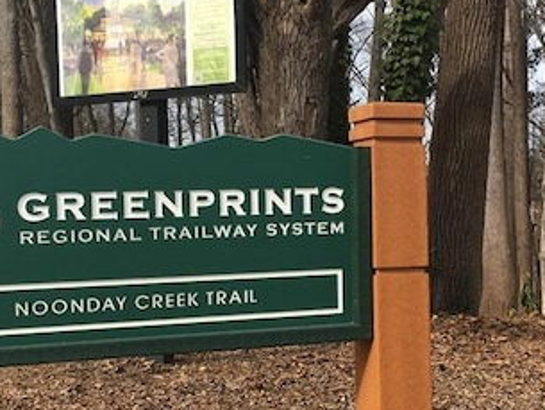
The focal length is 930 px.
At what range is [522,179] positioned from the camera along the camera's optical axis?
18833 mm

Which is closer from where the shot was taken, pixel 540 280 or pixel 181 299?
pixel 181 299

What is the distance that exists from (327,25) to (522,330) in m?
3.36

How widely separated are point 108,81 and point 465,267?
14.4ft

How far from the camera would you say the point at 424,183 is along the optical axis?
378cm

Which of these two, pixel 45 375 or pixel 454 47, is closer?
pixel 45 375

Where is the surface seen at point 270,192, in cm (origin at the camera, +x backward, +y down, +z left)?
(-366, -5, 1)

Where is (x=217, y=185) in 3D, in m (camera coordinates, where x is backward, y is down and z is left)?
(-3.60, -0.08, 0.21)

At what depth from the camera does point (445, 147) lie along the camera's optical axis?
944 cm

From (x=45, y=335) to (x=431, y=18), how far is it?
16.7 ft

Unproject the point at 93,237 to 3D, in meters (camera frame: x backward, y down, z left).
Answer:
(-3.43, 0.12, 0.66)

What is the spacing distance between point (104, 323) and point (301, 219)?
34.2 inches

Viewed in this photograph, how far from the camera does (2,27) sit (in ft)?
29.7

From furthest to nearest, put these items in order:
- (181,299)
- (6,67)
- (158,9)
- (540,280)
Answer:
(540,280) → (6,67) → (158,9) → (181,299)

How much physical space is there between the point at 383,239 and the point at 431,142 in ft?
19.7

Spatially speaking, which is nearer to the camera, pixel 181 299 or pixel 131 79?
pixel 181 299

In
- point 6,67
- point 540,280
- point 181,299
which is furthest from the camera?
point 540,280

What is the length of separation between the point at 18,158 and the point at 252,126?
4.45 m

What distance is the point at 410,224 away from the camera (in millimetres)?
3753

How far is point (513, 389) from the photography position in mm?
6201

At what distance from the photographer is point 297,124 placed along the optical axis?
7.10 m

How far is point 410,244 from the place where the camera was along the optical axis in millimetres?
3759

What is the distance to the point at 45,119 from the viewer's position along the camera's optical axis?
13.6 meters
